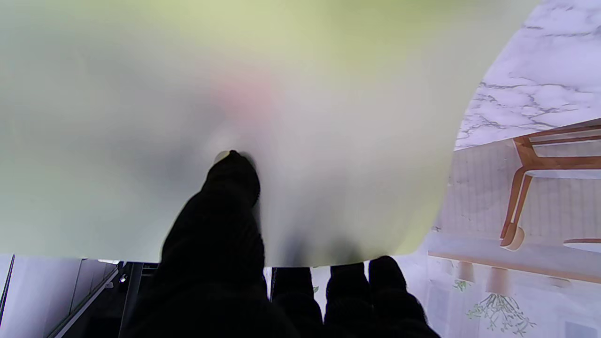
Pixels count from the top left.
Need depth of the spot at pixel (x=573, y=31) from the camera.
6.6 inches

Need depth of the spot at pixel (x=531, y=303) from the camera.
17.4 inches

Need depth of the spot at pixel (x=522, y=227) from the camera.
18.6 inches

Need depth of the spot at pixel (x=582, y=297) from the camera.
15.5 inches

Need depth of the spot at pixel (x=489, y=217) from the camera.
20.1 inches

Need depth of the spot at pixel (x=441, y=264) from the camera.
22.3 inches

